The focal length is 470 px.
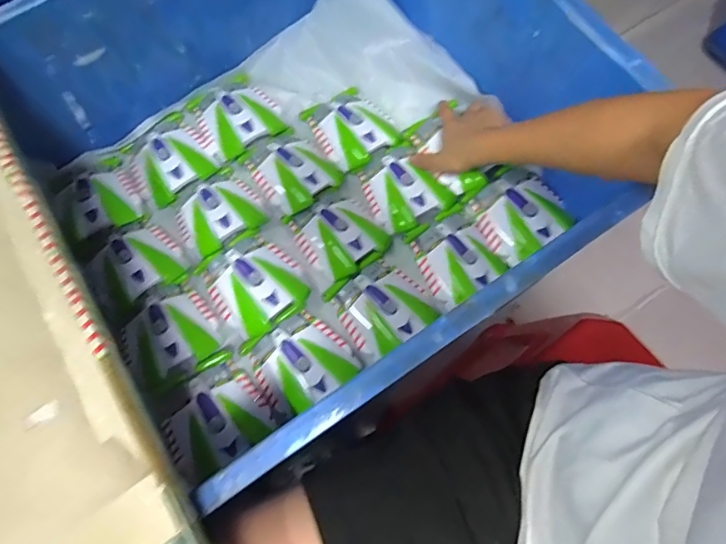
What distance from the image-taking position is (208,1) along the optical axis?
0.692m

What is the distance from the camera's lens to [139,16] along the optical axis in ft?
2.209

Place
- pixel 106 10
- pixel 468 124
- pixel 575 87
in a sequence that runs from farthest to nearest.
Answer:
pixel 106 10
pixel 468 124
pixel 575 87

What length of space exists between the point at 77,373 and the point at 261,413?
253 mm

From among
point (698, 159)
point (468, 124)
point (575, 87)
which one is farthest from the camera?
point (468, 124)

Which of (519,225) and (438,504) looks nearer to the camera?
(438,504)

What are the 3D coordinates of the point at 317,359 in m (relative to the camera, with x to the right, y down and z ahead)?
(-0.051, 0.098, 0.524)

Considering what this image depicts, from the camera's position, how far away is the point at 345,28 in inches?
24.70

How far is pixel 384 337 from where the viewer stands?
54.1 centimetres

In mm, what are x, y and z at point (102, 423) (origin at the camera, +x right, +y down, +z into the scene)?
(-157, 92, 281)

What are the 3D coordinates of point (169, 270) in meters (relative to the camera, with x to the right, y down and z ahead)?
(-0.225, -0.002, 0.542)

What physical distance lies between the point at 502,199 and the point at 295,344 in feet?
0.979

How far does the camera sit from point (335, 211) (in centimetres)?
58.5

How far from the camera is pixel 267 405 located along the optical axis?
1.731ft

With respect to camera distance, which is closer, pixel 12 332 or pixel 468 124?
pixel 12 332

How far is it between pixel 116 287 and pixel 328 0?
1.464 feet

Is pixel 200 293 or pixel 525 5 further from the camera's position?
pixel 200 293

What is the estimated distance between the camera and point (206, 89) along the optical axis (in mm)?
634

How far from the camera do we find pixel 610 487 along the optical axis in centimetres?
33.4

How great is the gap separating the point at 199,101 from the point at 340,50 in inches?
8.14

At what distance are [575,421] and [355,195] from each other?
0.366m

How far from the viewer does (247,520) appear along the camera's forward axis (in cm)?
36.4

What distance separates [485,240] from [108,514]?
46.2cm
